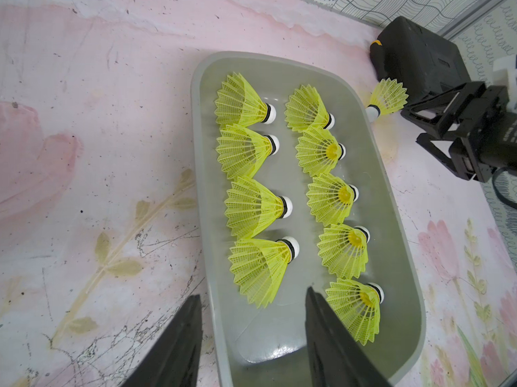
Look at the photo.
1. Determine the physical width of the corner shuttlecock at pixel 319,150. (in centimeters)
6.2 cm.
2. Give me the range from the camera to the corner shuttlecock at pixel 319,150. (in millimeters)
330 mm.
